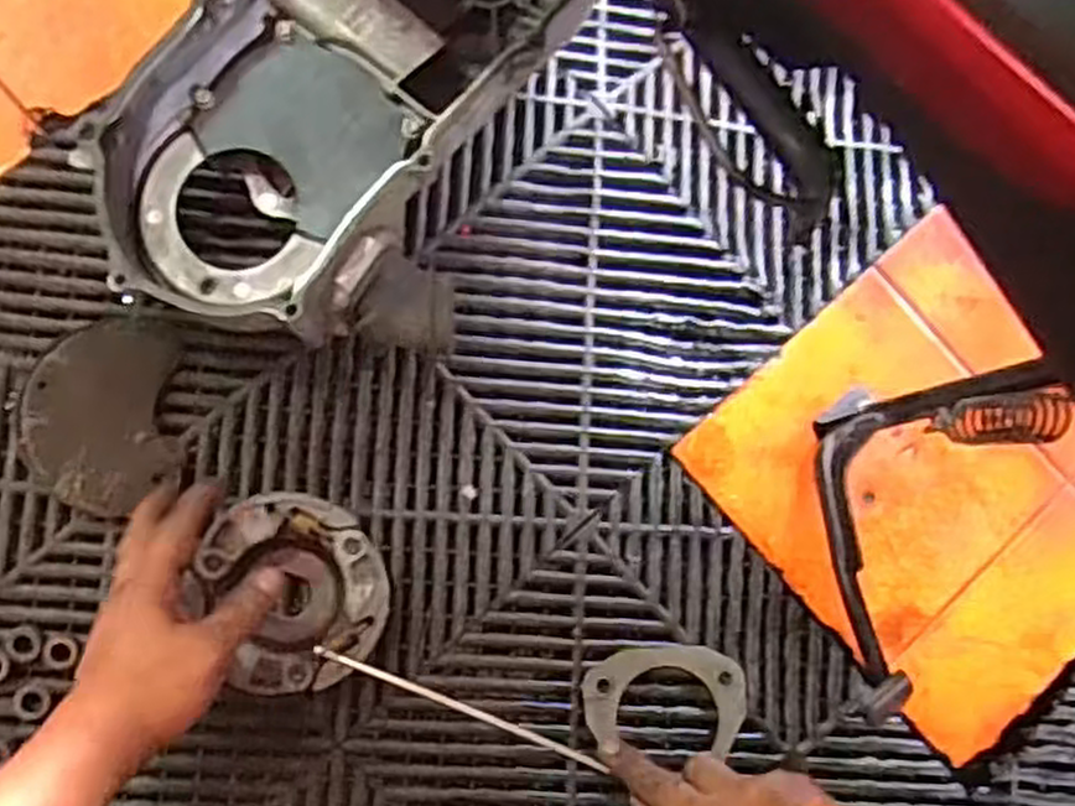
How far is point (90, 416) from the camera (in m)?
0.55
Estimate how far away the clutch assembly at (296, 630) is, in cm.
55.8
